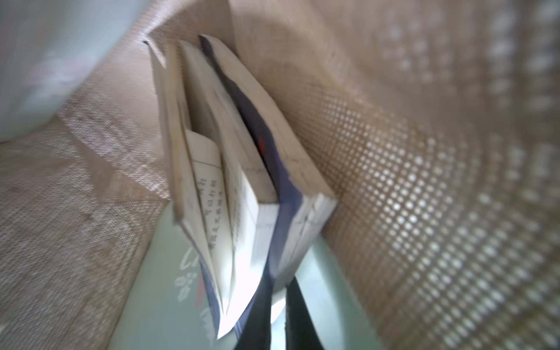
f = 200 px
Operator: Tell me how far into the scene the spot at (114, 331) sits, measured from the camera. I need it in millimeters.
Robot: 164 mm.
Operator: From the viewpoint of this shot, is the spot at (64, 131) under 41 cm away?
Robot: yep
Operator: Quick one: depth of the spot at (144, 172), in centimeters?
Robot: Around 22.4 cm.
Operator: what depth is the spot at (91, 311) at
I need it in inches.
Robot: I'd say 5.8 in.
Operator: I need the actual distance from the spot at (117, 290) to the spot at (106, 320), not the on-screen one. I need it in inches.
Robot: Looks like 0.8 in.
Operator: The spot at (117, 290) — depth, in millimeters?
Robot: That's 168 mm.
